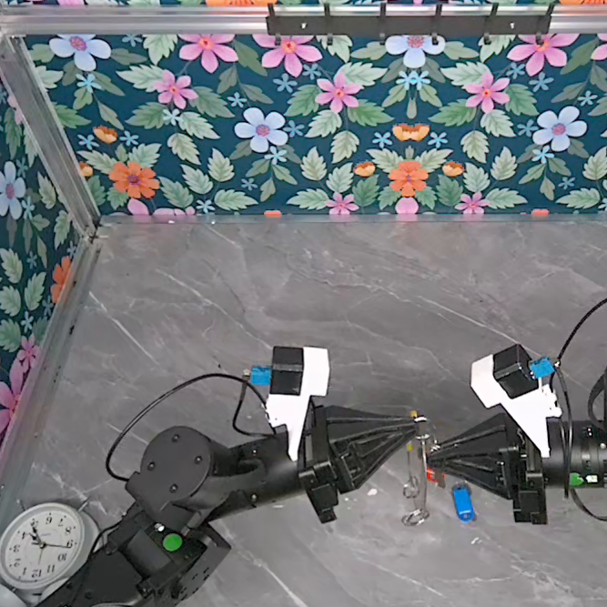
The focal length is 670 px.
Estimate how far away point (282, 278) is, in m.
1.15
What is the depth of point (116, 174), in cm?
119.3
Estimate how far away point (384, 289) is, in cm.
113.3
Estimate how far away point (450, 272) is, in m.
1.16
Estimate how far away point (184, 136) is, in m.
1.13
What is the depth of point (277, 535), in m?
0.88
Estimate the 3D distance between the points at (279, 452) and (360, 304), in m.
0.55
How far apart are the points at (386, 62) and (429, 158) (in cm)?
20.5
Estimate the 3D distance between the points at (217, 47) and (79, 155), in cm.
34.4
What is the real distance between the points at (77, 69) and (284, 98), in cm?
31.9
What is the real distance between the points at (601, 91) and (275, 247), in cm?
60.8
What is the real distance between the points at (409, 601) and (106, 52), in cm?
88.4
